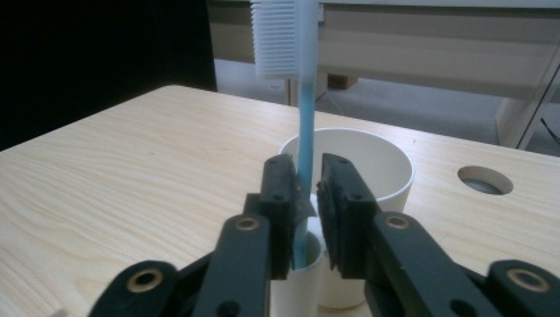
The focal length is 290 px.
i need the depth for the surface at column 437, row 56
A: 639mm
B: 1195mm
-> B
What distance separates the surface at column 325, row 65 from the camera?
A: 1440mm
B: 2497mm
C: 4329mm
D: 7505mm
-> A
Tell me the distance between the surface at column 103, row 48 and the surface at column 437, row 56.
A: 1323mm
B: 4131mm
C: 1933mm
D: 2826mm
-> A
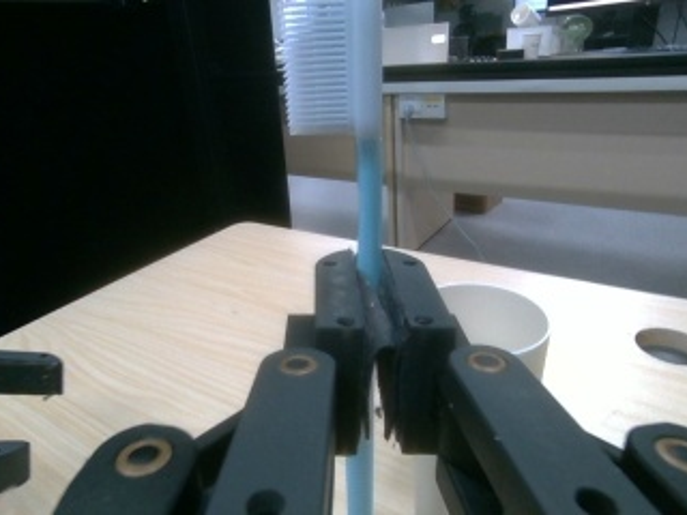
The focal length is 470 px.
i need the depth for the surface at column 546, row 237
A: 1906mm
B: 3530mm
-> A
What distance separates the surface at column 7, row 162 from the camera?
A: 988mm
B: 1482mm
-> A
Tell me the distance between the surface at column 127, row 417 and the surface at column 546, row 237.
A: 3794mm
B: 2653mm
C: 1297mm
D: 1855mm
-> D
